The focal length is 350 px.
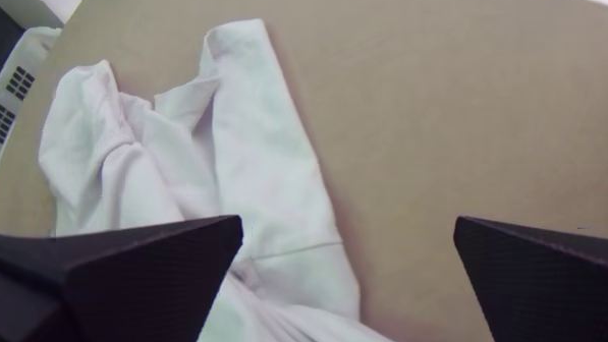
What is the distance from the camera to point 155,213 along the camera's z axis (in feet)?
0.780

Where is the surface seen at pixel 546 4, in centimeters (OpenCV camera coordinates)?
(21.2, -14.5, 22.9)

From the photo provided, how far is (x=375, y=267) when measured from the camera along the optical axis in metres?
0.223

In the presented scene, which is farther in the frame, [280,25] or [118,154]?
[280,25]

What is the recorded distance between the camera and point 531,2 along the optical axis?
0.769 ft

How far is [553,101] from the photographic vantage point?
20.8 cm

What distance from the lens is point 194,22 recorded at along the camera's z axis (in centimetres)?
37.0

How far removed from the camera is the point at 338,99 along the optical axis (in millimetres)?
271

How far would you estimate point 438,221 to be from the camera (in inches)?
8.57

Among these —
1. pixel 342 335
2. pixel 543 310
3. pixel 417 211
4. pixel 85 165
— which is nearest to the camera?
pixel 543 310

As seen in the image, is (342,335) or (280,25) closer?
(342,335)

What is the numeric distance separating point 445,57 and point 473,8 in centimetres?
6.1

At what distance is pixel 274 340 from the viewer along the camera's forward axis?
0.184 m

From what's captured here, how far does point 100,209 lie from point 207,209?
3.89 inches

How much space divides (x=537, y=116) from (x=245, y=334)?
242 millimetres

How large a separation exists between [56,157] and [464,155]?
0.413m

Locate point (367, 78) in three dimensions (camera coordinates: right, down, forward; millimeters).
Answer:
(50, -73, 268)
